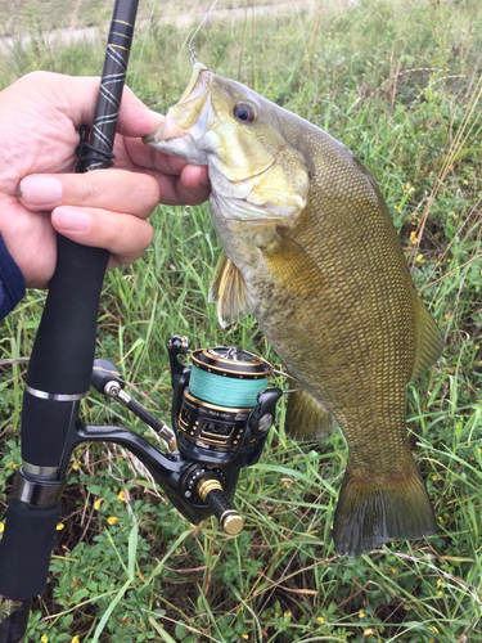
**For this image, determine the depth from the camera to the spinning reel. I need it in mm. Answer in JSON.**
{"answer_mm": 470}

